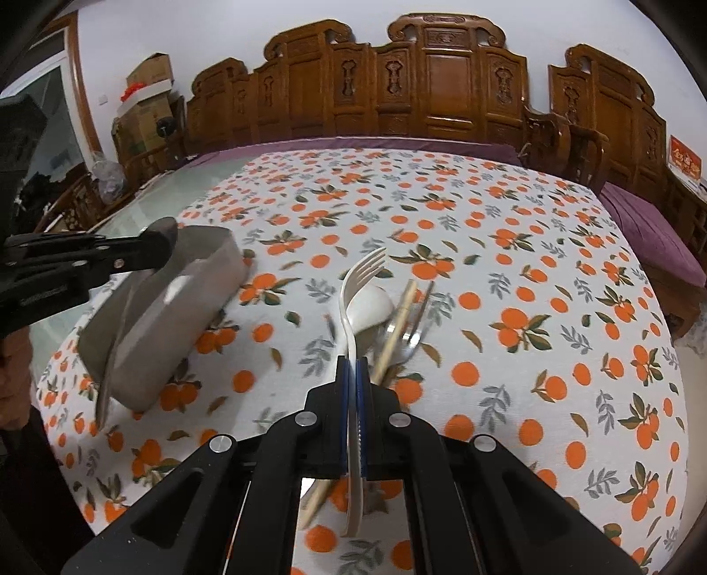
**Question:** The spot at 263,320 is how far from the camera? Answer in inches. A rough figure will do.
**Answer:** Around 10in.

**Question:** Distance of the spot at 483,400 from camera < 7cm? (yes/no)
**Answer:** no

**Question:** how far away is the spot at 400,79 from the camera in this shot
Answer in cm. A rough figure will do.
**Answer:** Maybe 90cm.

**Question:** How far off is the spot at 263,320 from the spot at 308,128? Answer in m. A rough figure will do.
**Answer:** Straight line: 1.31m.

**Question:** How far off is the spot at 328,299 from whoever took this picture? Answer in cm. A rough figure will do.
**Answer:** 25cm from the camera.

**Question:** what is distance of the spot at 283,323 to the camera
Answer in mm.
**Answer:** Estimated at 237mm.

